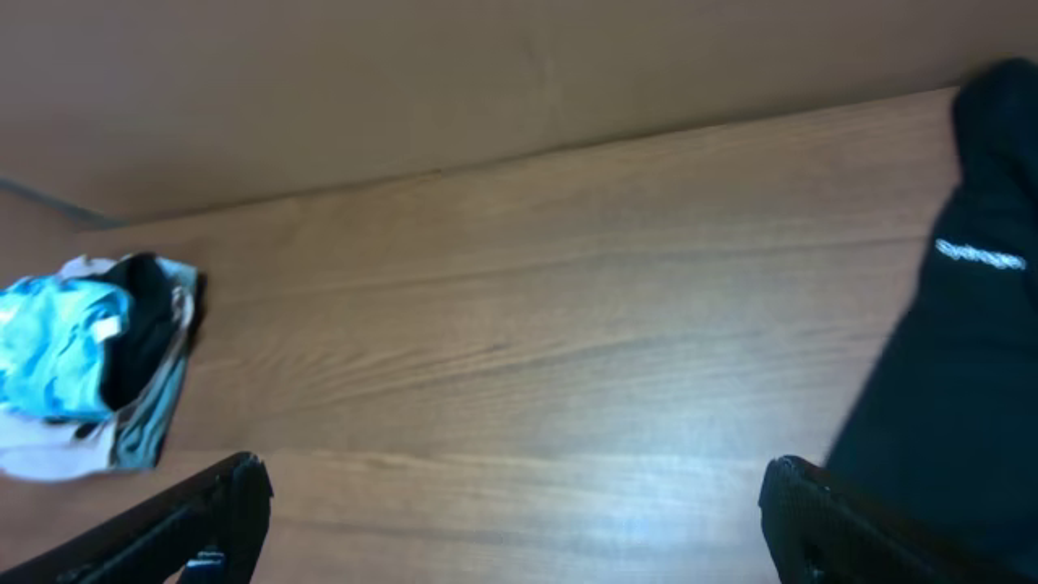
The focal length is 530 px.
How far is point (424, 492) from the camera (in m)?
0.552
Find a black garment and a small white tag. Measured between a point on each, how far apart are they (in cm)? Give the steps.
Black garment: pixel (138, 347), depth ~ 66.1 cm
Small white tag: pixel (106, 330), depth ~ 63.2 cm
Offset across the image ~ 3.1 cm
Depth offset = 66.1 - 63.2 = 2.9 cm
Distance = sqrt(offset across the image**2 + depth offset**2) = sqrt(3.1**2 + 2.9**2) = 4.2 cm
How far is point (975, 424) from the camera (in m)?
0.422
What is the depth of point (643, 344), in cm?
54.2
